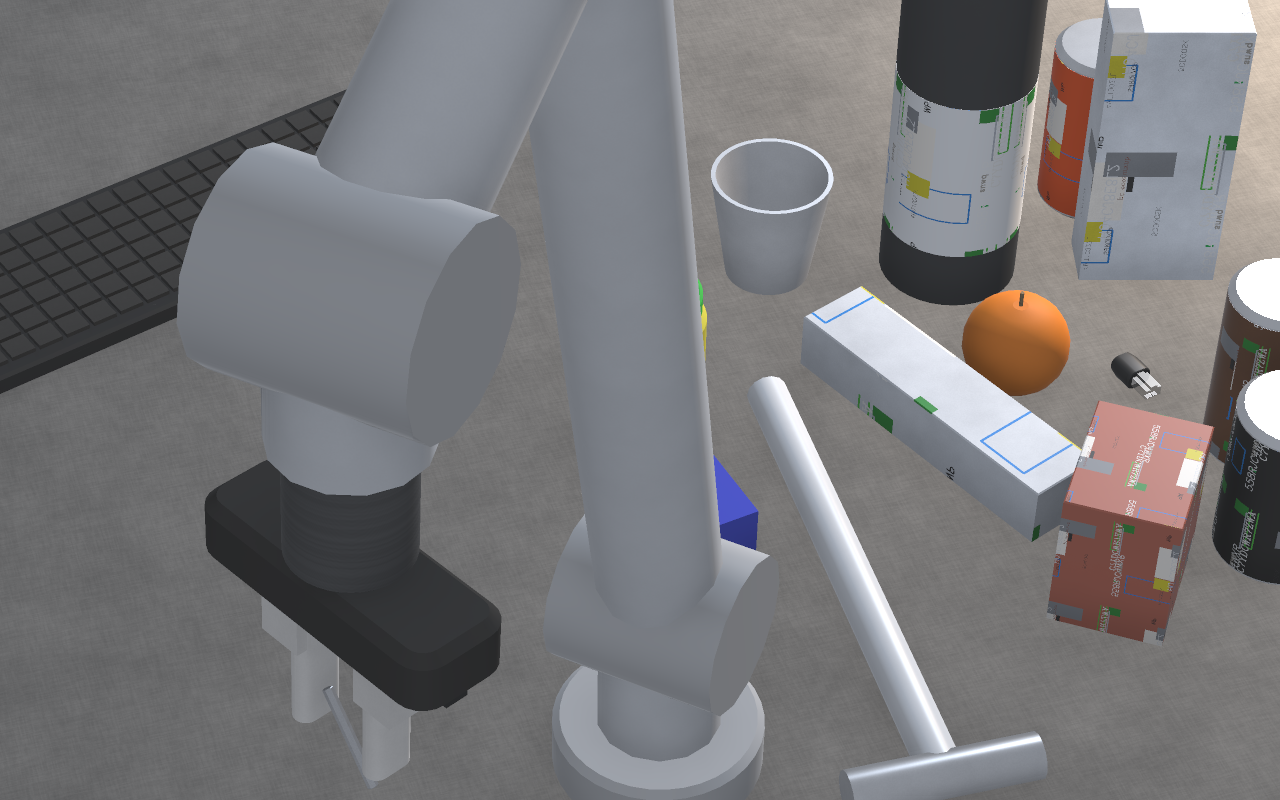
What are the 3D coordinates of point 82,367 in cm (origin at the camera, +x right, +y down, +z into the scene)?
(-34.6, -2.0, 198.5)

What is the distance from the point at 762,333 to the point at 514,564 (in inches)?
10.16

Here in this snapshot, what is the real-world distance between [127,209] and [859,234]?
478mm

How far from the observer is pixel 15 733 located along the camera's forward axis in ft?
5.77

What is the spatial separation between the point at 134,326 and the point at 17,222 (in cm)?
14.5

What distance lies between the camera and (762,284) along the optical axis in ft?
6.70

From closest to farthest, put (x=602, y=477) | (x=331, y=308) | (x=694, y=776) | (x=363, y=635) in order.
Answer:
1. (x=331, y=308)
2. (x=363, y=635)
3. (x=602, y=477)
4. (x=694, y=776)

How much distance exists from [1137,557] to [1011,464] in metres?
0.12

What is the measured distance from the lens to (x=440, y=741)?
176.0 cm

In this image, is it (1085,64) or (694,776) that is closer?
(694,776)

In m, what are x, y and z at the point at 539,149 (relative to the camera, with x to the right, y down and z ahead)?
(-0.043, -0.107, 1.366)

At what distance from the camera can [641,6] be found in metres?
1.29

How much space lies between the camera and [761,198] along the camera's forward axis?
2068 millimetres

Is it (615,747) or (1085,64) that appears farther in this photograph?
(1085,64)

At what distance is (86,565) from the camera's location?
185.7cm

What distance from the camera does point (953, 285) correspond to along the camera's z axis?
80.10 inches

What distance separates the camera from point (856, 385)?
77.18 inches
